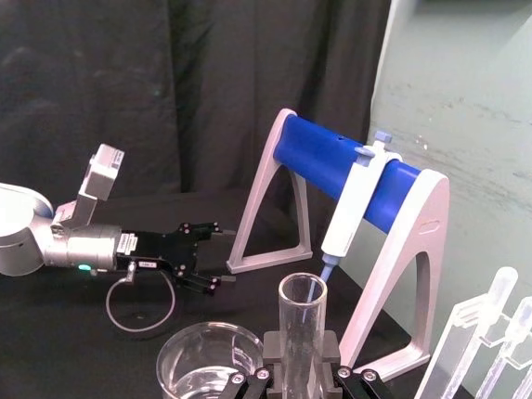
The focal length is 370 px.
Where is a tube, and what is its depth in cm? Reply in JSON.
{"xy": [301, 315], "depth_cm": 12.7}
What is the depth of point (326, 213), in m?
1.065
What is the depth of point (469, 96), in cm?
71.4
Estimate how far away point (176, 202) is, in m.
0.858
